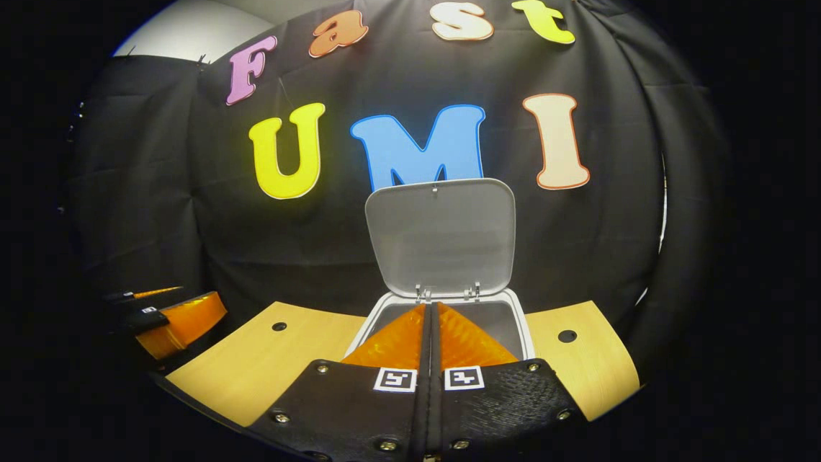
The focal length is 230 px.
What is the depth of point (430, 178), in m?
0.552
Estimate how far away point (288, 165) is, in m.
0.557
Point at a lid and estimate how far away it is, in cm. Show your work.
Location: (441, 221)
Edge pixels: (372, 243), (514, 234)
Size in the image = √((514 - 372)² + (243 - 234)²) = 142 px
Real size ≈ 19.1 cm
Depth = focal length · real size / size in the image = 230 · 19.1 / 142 = 30.9 cm
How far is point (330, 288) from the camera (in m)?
0.638
